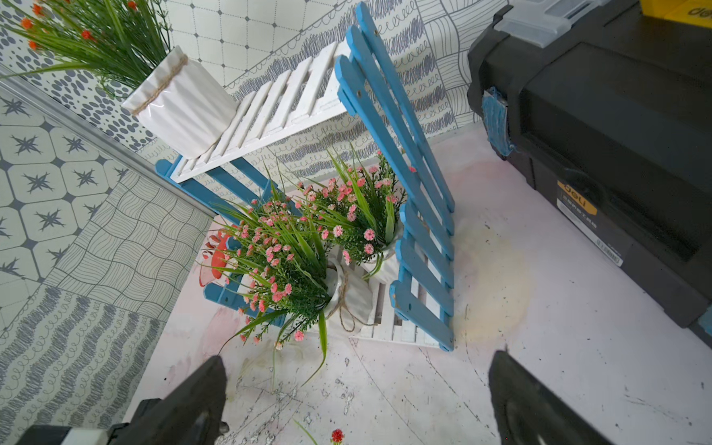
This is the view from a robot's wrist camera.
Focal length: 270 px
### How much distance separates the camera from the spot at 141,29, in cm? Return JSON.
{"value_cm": 25.5}

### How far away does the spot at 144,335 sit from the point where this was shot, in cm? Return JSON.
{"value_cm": 70.8}

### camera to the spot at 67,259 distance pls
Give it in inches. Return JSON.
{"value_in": 23.9}

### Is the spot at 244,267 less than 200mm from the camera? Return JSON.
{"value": false}

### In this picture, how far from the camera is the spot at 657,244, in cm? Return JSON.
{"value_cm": 19.8}

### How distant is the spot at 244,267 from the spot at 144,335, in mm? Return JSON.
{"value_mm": 562}

